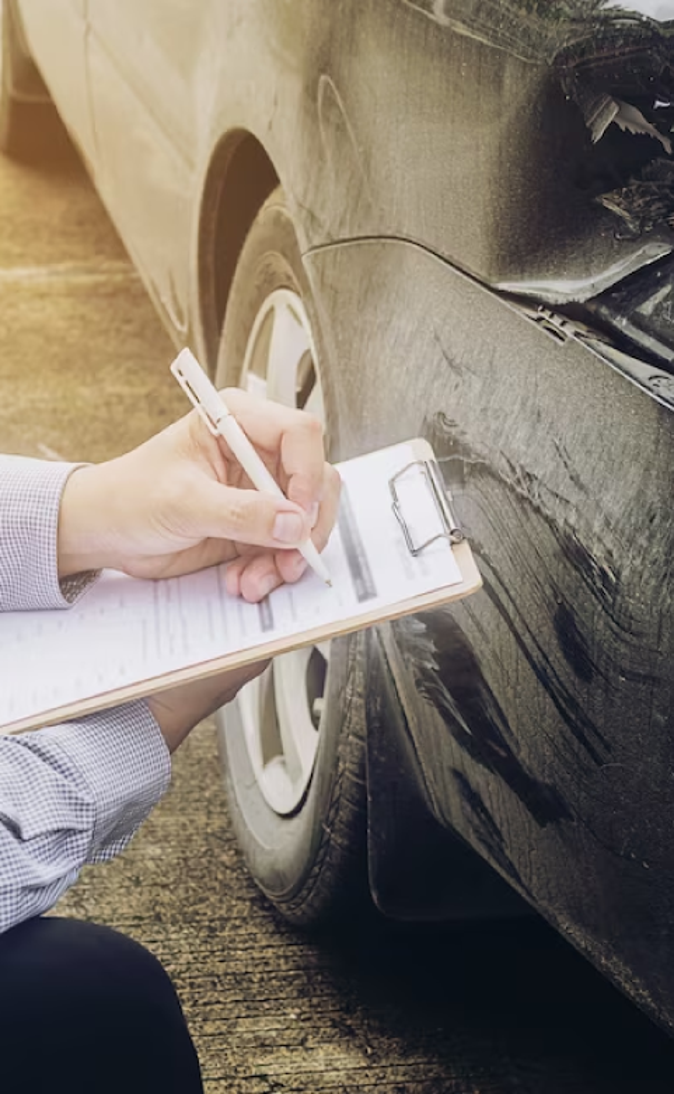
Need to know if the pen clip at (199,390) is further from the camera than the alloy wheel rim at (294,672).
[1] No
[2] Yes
[1] No
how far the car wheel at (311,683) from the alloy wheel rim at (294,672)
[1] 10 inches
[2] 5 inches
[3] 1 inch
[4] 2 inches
[3] 1 inch
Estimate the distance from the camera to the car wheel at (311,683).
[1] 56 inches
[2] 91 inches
[1] 56 inches
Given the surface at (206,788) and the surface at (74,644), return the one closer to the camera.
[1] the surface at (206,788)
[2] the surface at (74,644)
[2] the surface at (74,644)
